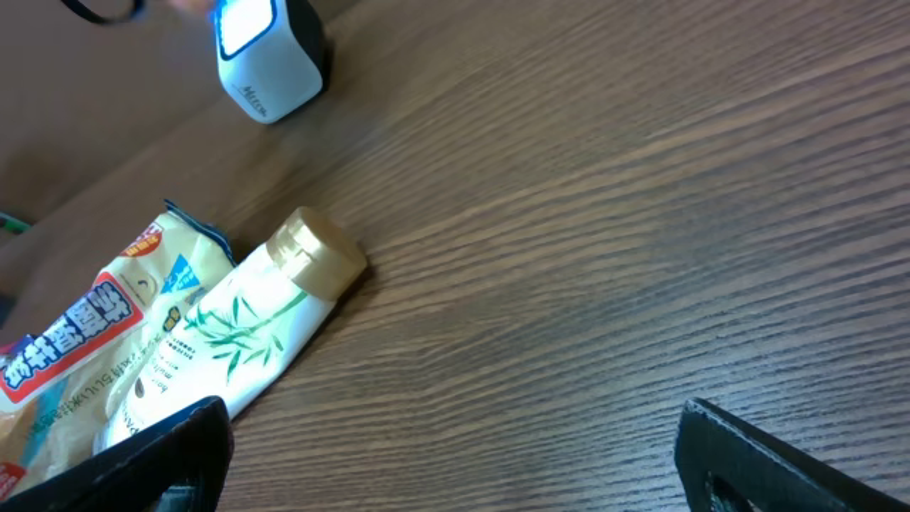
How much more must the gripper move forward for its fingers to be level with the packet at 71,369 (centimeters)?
15.6 cm
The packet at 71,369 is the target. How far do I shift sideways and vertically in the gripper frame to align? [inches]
9.4 in to the left, 4.4 in down
